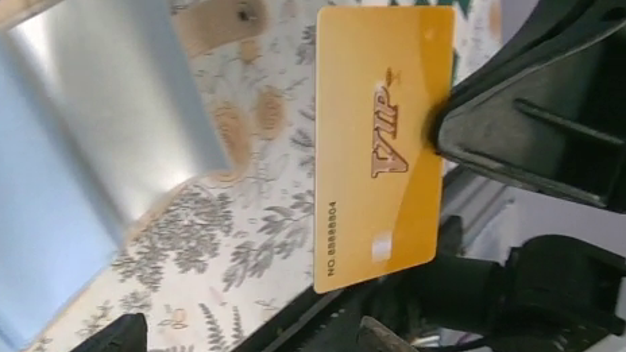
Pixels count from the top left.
(1) Tell me the sideways distance I'd have to cover to line up with the tan card holder at (225, 19). (Unit: cm)
Solution: left 1.1 cm
(2) Is the yellow-gold card at (385, 46) less than 14 cm away from the gripper tips or not? Return a boolean.
Solution: true
(3) Give the depth of the tan card holder at (225, 19) relative to the camera. (Unit: cm)
Solution: approximately 25.2 cm
